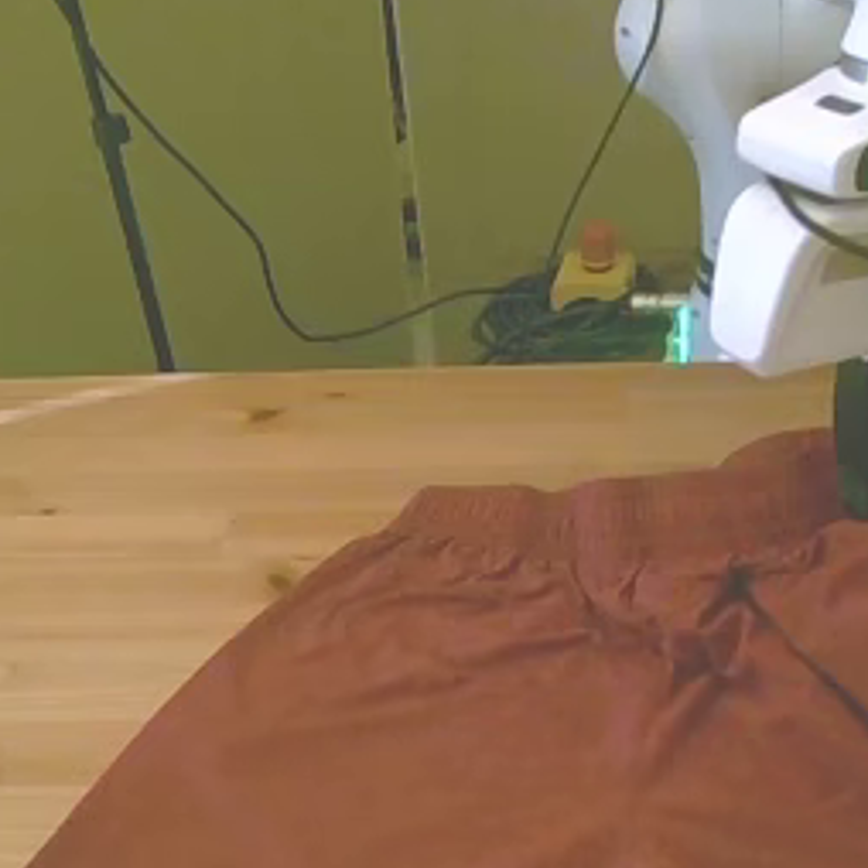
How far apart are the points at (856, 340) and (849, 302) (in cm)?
2.0
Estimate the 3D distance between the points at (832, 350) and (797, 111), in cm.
10.0
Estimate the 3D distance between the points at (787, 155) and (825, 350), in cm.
8.6
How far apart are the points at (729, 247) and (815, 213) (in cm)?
4.2
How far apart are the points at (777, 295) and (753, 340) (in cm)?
2.3
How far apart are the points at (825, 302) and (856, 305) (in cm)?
1.9
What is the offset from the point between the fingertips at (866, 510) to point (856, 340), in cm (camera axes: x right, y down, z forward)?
-2.4, -7.6, -8.4
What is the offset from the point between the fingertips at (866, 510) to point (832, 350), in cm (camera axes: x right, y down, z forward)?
-3.5, -7.1, -9.0
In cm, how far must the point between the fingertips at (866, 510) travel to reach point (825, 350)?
12.3
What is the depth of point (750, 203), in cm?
54.2
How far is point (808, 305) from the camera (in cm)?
54.4
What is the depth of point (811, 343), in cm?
55.4
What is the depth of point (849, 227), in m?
0.526
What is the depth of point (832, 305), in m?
0.552
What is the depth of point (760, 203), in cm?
53.9
